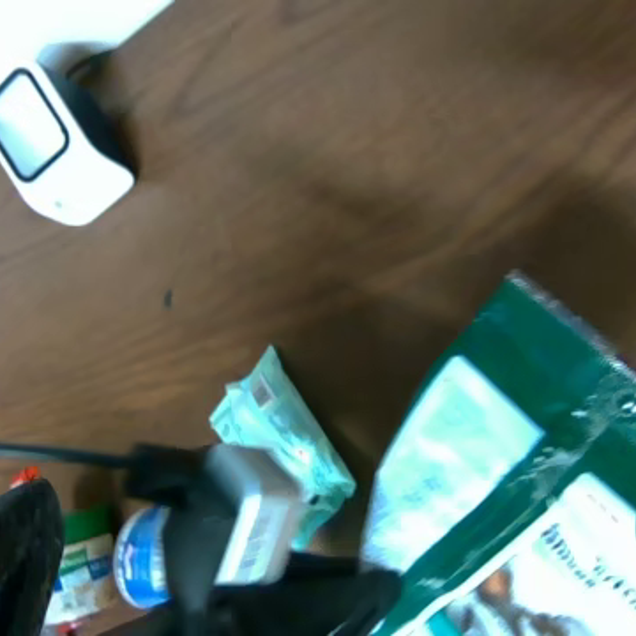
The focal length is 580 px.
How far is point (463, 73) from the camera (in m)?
0.41
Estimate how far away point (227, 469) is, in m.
0.22
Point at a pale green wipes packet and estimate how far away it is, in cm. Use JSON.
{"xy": [283, 440], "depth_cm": 42.4}
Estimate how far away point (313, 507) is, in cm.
41.1
